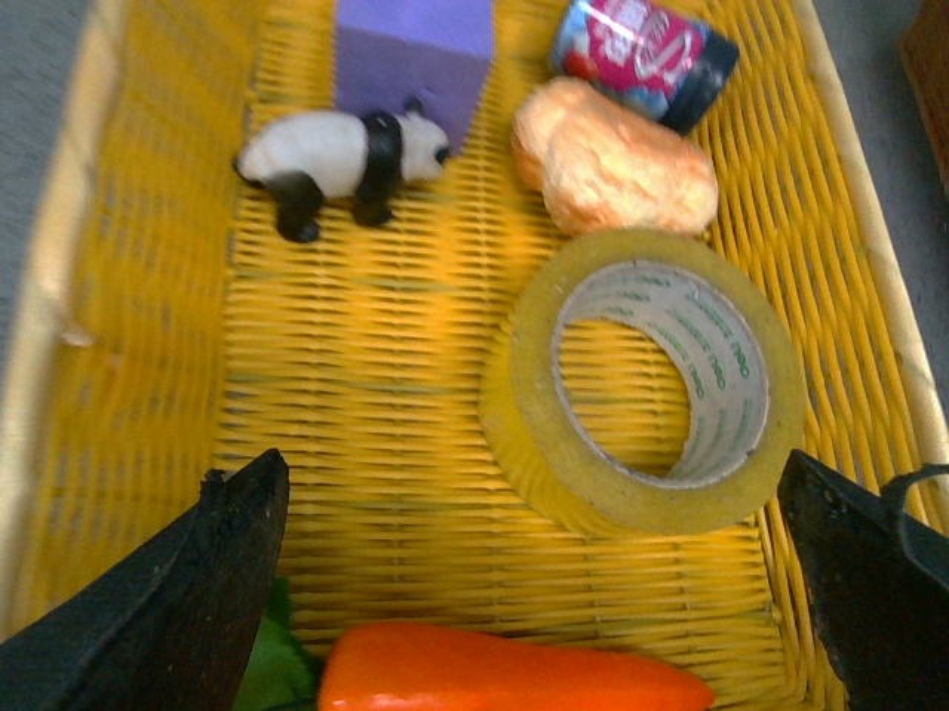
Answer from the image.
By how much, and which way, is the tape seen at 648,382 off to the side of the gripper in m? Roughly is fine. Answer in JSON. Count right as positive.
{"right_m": 0.07}
